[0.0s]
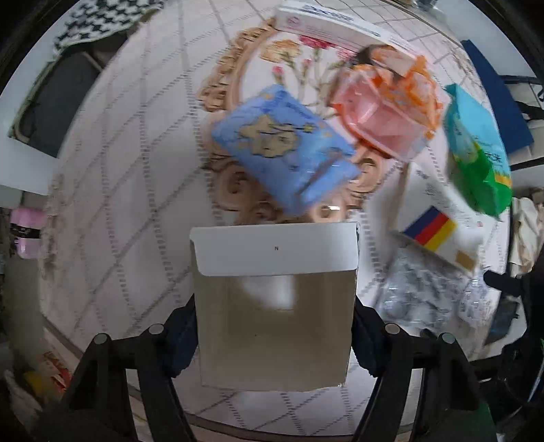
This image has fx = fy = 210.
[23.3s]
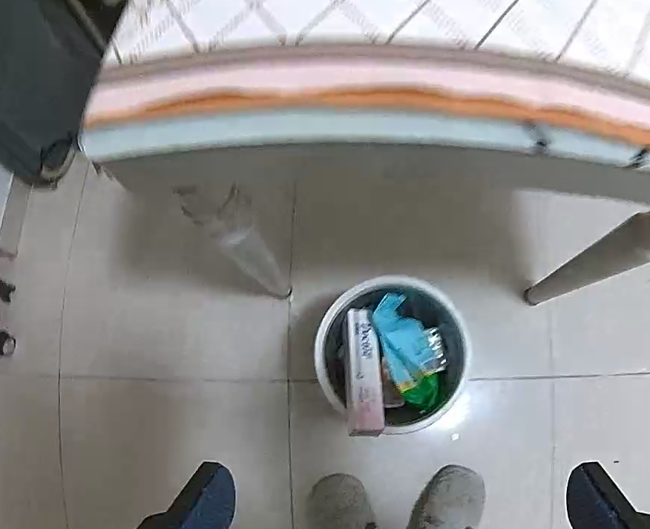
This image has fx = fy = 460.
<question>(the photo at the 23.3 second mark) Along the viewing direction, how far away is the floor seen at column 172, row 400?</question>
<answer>91.1 cm.</answer>
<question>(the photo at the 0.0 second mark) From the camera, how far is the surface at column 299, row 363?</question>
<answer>It's 8.9 cm away.</answer>
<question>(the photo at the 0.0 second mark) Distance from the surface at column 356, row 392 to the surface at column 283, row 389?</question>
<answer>Straight line: 13.1 cm.</answer>
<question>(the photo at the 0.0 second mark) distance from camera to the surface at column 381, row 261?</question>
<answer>15.7 cm or so.</answer>
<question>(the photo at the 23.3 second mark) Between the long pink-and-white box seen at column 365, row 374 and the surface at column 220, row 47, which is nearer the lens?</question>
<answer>The surface at column 220, row 47, by the look of it.</answer>
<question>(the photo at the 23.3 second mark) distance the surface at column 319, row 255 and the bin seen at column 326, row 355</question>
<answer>Around 32.6 cm, point to point.</answer>
